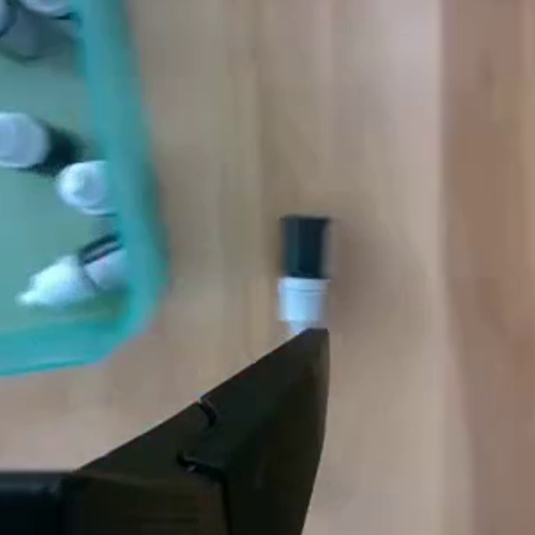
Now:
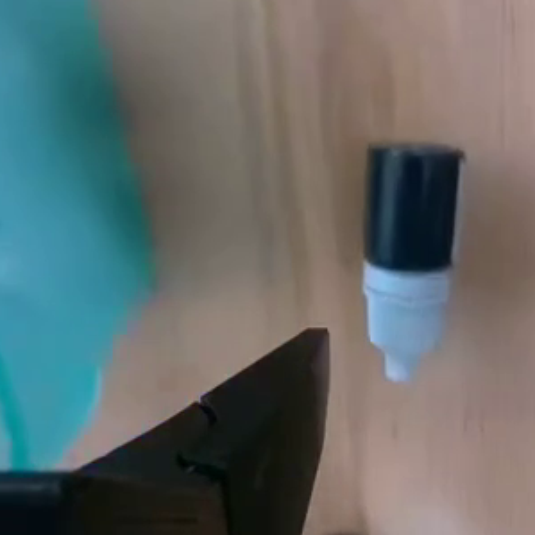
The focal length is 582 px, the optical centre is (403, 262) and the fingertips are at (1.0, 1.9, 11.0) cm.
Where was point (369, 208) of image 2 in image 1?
[282, 248]
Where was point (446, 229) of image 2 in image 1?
[322, 259]
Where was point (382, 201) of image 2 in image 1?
[288, 243]
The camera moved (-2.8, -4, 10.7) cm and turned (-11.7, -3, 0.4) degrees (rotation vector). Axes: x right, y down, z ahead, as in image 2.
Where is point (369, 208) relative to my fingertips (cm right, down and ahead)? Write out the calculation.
Match in image 1: (282, 248)
Lens distortion: small
With the camera's turn undone = (282, 248) rotated by (11.7, 3, -0.4) degrees = (310, 128)
Shift in y = 128 − 208 = -80 px
Pixels from centre = 128 − 262 = -134 px
Depth = (focal length × move down − pixels from centre × move ahead) / shift = (582 × (-4) − (-134) × 10.7) / (-80) = (-2328 − (-1433.8)) / (-80) = -894.2 / (-80) = 11.2 cm
Right of the camera = (x − centre x) × depth / focal length = (369 − 403) × 11.2 / 582 = -0.7 cm
Down from the camera = (y − centre y) × depth / focal length = (208 − 262) × 11.2 / 582 = -1.0 cm
Offset = (right, down, depth) − fingertips = (-0.7, -1.0, 11.2) − (1.0, 1.9, 11.0) = (-1.7, -2.9, 0.2) cm
Between the fingers? no
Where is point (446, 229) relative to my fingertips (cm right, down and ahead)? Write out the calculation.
Match in image 1: (322, 259)
Lens distortion: small
With the camera's turn undone = (322, 259) rotated by (11.7, 3, -0.4) degrees = (351, 139)
Shift in x = 351 − 446 = -95 px
Pixels from centre = 351 − 403 = -52 px
Depth = (focal length × move right − pixels from centre × move ahead) / shift = (582 × (-2.8) − (-52) × 10.7) / (-95) = (-1629.6 − (-556.4)) / (-95) = -1073.2 / (-95) = 11.3 cm
Right of the camera = (x − centre x) × depth / focal length = (446 − 403) × 11.3 / 582 = 0.8 cm
Down from the camera = (y − centre y) × depth / focal length = (229 − 262) × 11.3 / 582 = -0.6 cm
Offset = (right, down, depth) − fingertips = (0.8, -0.6, 11.3) − (1.0, 1.9, 11.0) = (-0.2, -2.5, 0.3) cm
Between the fingers? no
